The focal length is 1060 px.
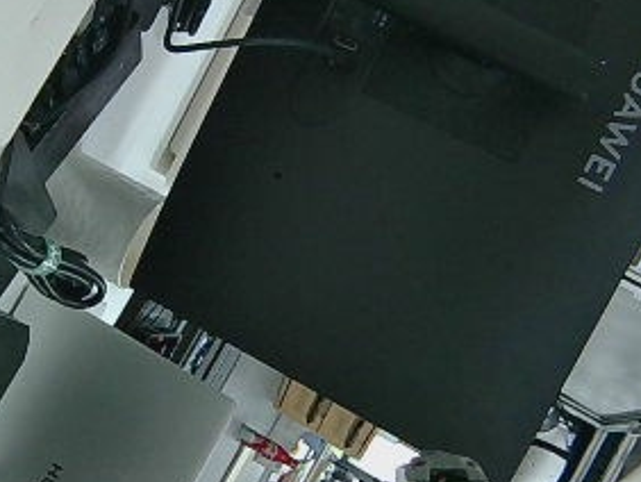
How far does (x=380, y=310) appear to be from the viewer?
29.46 inches

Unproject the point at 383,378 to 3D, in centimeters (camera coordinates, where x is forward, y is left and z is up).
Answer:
(74.9, -4.4, -9.7)

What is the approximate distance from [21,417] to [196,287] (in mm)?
214

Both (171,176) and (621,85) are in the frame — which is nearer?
(621,85)

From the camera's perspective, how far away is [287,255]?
2.505ft

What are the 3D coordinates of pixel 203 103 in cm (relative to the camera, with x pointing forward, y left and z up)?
(107.7, 12.0, 14.0)

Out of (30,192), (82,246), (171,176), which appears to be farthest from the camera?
(171,176)

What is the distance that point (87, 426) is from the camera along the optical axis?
848 mm

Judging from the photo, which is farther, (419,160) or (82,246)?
(82,246)

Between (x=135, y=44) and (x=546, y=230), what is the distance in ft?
1.071

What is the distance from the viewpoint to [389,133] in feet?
2.458

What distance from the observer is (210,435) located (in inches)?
32.04

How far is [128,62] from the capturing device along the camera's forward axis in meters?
0.794

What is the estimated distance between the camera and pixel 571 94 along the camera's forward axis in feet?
2.192

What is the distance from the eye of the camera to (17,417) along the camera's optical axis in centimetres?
87.0

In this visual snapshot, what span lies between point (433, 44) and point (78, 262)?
11.33 inches

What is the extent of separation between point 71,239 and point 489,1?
0.353 m

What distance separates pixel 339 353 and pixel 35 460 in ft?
0.946

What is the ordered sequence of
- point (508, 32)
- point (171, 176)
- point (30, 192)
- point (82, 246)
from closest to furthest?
point (508, 32) < point (30, 192) < point (82, 246) < point (171, 176)

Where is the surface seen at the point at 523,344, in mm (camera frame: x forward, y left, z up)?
(729, -137, -71)

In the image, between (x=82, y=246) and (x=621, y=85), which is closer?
(x=621, y=85)

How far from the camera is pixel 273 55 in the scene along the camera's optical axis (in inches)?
30.34

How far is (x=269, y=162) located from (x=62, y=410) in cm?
28.1
